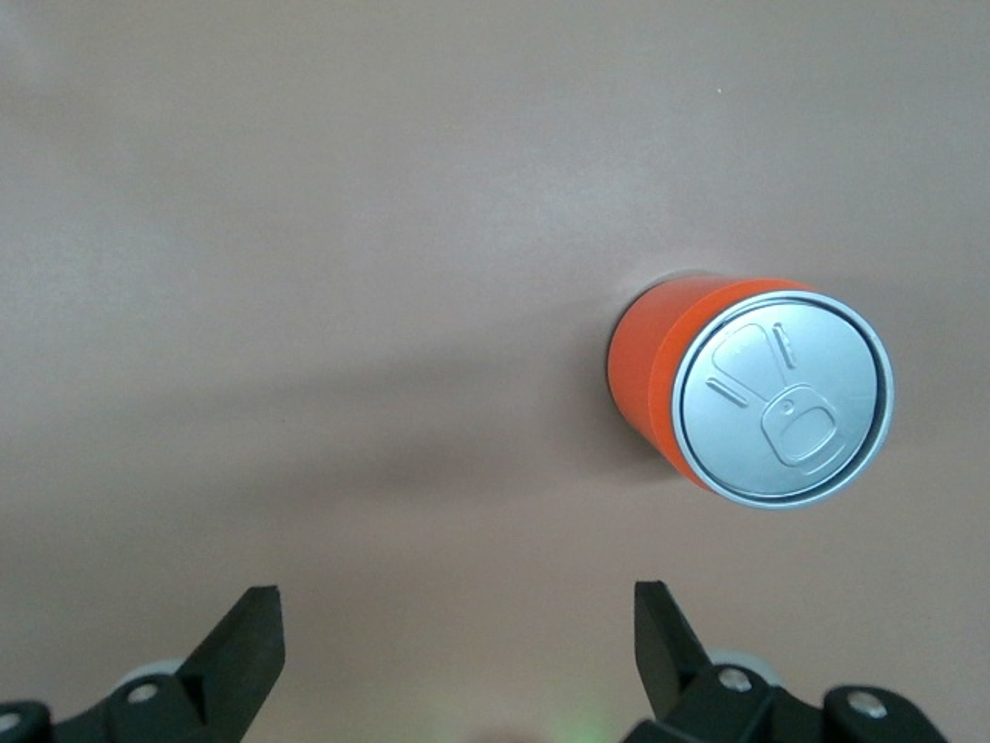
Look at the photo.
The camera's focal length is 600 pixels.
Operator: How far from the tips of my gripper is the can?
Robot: About 34.1 cm
